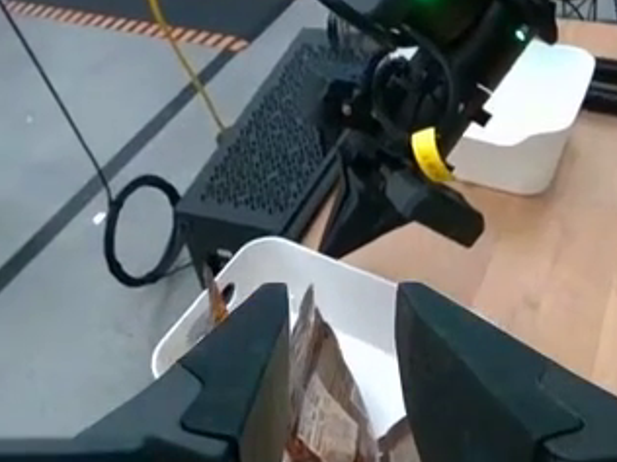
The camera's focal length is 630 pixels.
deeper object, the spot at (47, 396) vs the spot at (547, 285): The spot at (47, 396)
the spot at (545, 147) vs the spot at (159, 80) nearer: The spot at (545, 147)
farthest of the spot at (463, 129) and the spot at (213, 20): The spot at (213, 20)
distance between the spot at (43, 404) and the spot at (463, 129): 1.36 meters
